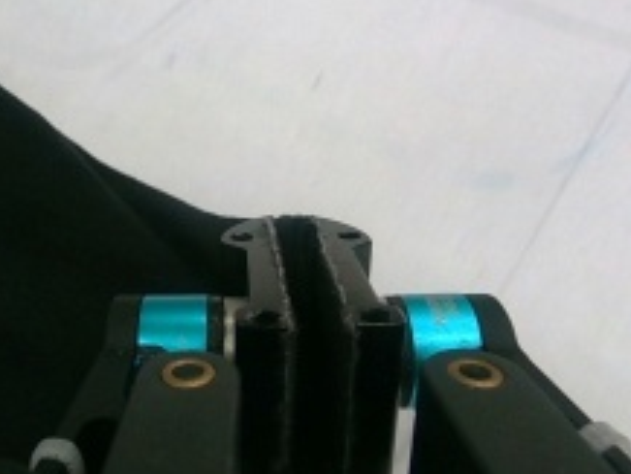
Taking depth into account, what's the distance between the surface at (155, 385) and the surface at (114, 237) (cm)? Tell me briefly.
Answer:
Roughly 10.5 centimetres in a straight line.
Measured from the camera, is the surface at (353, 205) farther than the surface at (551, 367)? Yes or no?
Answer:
Yes.
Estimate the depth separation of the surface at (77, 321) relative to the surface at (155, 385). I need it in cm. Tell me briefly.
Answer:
The surface at (77, 321) is farther by 8.8 centimetres.
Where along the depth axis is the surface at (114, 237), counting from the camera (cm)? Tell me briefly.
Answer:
It's 16.3 centimetres away.
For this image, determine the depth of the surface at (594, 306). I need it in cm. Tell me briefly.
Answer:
Estimated at 15.1 centimetres.
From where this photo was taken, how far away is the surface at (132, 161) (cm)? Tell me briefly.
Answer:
About 17.3 centimetres from the camera.
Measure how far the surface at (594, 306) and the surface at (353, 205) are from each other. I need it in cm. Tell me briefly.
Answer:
Estimated: 6.0 centimetres.
